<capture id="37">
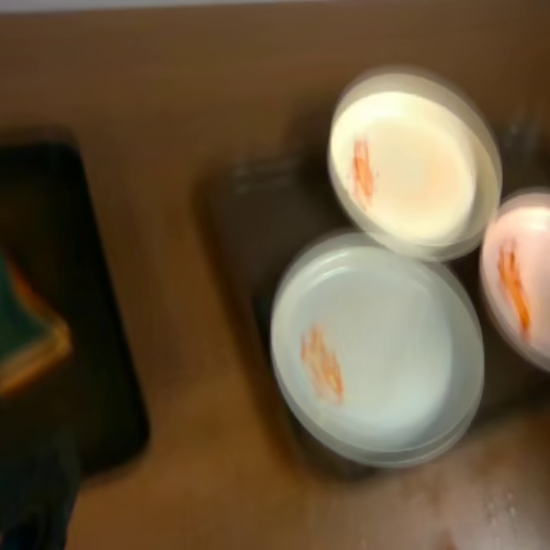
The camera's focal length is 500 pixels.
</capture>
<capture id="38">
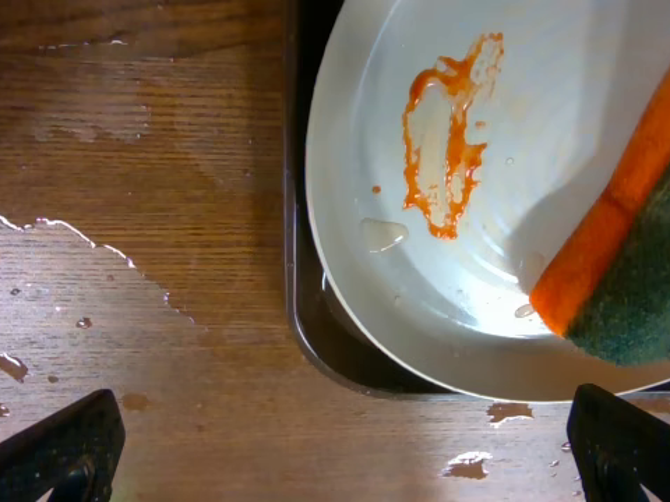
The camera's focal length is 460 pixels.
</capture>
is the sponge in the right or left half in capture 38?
right
